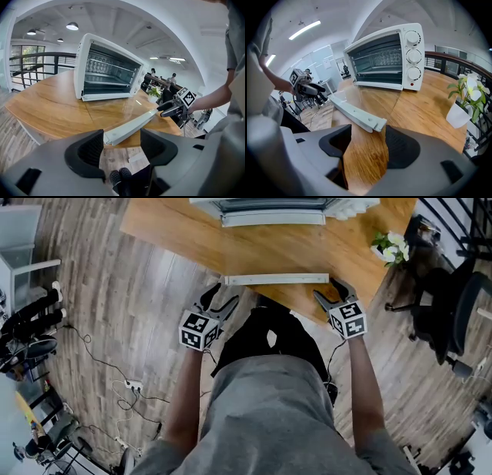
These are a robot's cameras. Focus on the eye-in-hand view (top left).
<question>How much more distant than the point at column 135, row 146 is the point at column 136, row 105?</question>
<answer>24.0 centimeters</answer>
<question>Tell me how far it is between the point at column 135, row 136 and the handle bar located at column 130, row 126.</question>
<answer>6.6 centimeters</answer>
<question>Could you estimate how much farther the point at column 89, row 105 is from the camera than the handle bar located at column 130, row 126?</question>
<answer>9.0 centimeters</answer>
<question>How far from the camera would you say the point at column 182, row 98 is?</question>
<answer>23.4 centimeters</answer>
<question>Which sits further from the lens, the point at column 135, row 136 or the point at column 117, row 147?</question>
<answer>the point at column 135, row 136</answer>
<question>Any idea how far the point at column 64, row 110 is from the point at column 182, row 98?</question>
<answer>49.9 centimeters</answer>
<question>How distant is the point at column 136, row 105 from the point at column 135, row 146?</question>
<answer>27.2 centimeters</answer>
